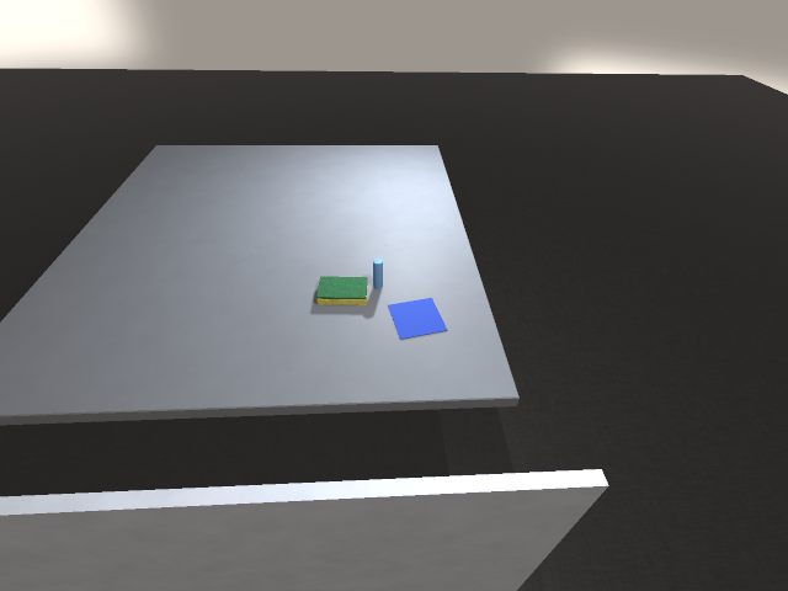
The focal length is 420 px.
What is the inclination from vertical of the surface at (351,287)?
Roughly 90 deg

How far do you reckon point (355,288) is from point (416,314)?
Roughly 0.148 m

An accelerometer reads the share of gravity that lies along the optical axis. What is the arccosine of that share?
Roughly 47 deg

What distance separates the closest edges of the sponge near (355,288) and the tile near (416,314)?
Roughly 0.047 m

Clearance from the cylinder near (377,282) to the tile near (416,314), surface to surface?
Roughly 0.056 m

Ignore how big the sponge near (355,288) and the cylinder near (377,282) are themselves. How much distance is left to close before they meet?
Roughly 0.013 m

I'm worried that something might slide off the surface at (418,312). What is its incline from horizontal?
Roughly 0 deg

